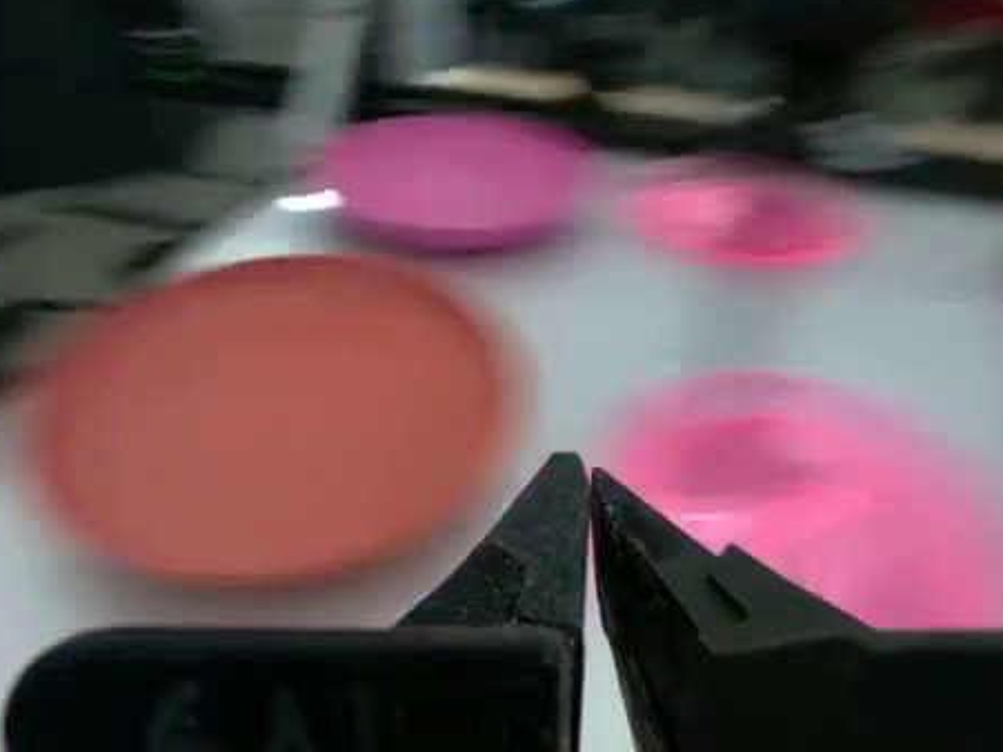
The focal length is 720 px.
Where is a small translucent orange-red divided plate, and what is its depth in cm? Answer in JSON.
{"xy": [267, 421], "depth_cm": 31.4}
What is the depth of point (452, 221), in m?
0.459
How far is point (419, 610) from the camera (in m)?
0.062
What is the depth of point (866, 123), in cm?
55.8
